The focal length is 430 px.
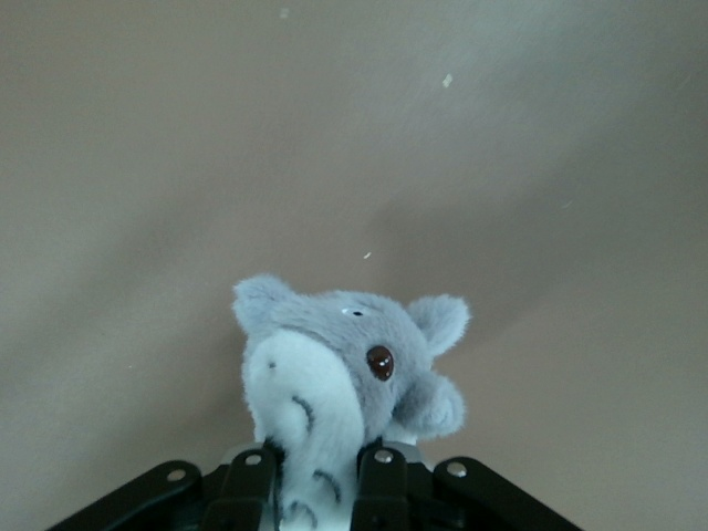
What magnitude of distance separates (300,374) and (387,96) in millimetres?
205

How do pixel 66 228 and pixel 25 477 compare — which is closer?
pixel 66 228

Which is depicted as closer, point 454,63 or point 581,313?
point 454,63

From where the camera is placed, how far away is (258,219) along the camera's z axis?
282mm

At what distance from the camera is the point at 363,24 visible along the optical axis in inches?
10.37

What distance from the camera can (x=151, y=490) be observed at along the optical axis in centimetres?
10.2

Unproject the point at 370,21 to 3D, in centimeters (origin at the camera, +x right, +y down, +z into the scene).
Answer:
(0.8, -15.2, 26.3)

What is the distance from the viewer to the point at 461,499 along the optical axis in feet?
0.33

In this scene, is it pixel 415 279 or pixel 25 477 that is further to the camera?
pixel 25 477

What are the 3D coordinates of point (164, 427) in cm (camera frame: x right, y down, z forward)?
(-13.7, 11.5, 30.4)

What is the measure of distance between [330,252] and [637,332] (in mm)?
215

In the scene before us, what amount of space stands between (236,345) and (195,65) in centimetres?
18.4

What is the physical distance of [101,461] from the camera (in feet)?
1.01

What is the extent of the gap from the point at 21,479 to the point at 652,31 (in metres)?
0.53

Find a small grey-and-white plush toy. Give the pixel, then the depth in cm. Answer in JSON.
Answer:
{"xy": [333, 376], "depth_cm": 12.2}

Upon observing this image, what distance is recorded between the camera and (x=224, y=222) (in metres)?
0.28

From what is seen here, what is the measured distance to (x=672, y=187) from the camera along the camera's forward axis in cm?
27.3

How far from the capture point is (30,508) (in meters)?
0.32
